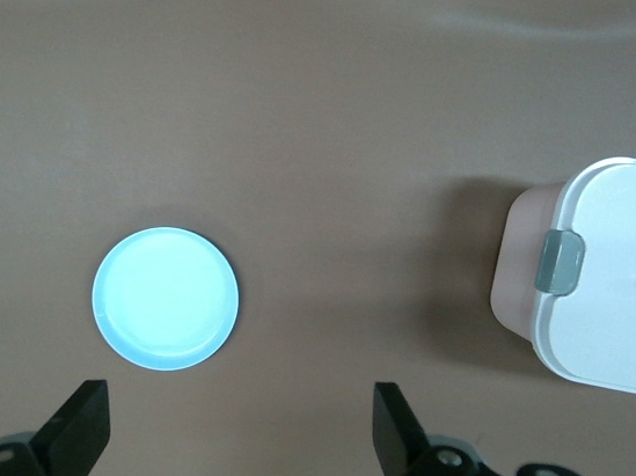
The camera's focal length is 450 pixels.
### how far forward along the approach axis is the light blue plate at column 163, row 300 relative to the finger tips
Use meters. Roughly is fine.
0.42

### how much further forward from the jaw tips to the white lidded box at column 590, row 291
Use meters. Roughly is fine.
0.29

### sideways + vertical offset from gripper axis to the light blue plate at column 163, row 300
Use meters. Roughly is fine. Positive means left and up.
0.13, -0.06

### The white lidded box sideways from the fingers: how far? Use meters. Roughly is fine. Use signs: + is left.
-0.34

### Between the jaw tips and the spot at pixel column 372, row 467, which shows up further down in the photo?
the spot at pixel column 372, row 467

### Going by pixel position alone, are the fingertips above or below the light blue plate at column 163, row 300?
below

